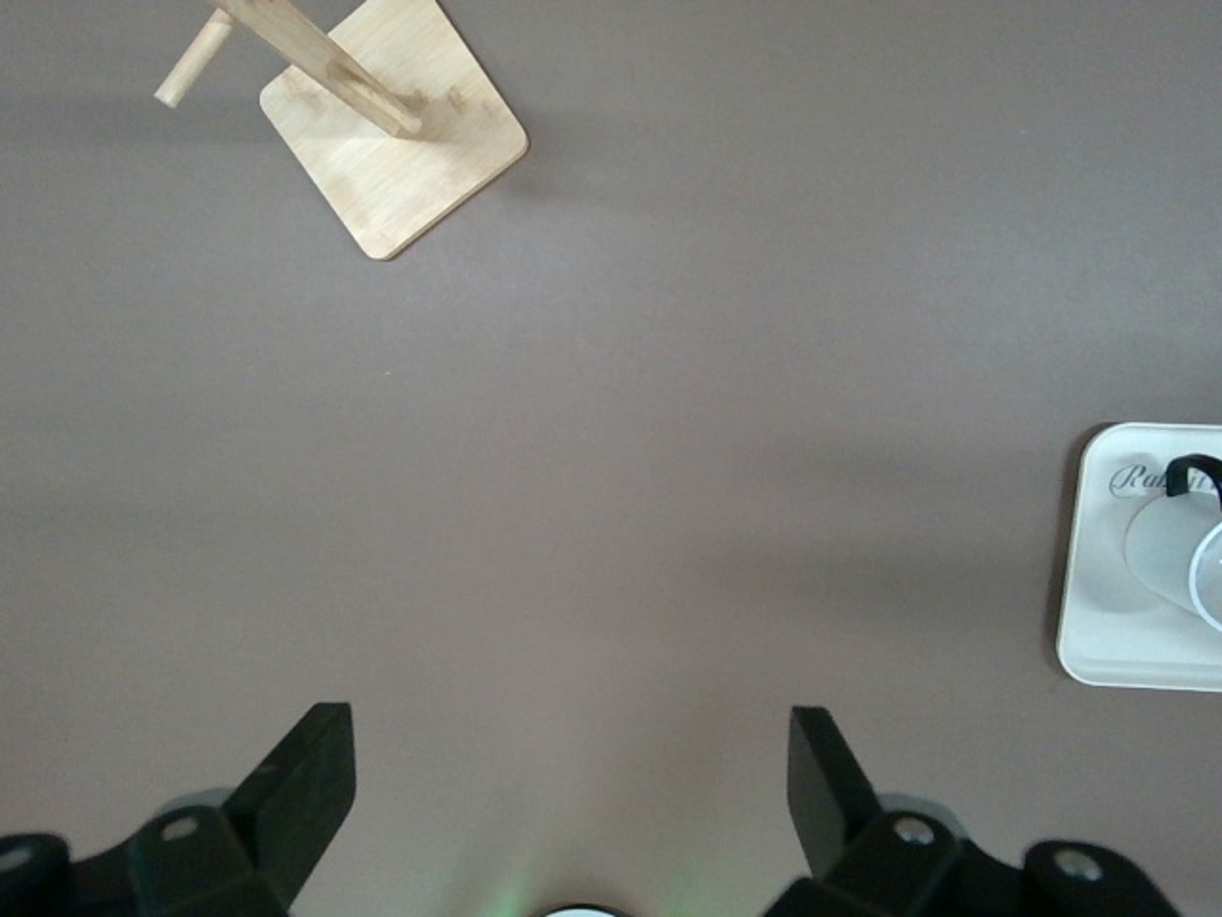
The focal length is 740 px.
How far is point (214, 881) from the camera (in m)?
0.096
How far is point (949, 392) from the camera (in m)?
0.596
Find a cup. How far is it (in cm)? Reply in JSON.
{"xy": [1173, 539], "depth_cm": 54.0}
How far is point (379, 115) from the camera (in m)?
0.494
